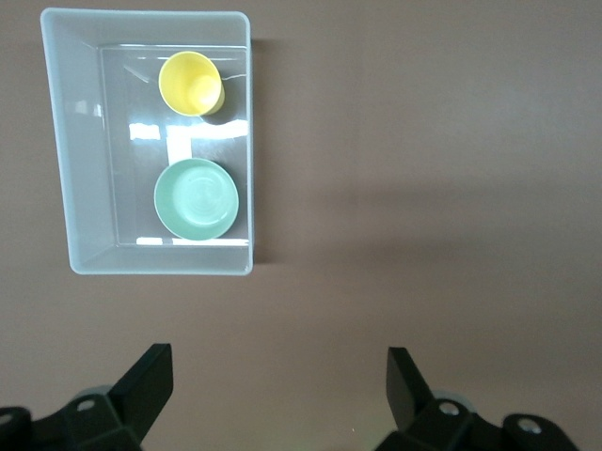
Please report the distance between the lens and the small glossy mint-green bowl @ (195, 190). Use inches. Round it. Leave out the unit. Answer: 22
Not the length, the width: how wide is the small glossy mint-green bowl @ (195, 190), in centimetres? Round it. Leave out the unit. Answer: 12
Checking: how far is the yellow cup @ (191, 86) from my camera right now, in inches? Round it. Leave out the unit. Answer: 20
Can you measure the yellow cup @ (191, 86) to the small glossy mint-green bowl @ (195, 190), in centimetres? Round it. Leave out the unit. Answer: 15
